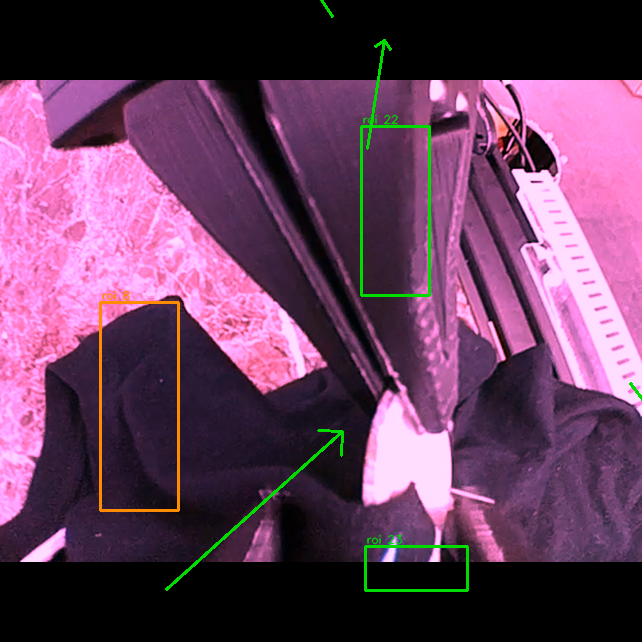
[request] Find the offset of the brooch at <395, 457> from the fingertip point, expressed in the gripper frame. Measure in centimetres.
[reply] right 0 cm, up 2 cm, back 0 cm
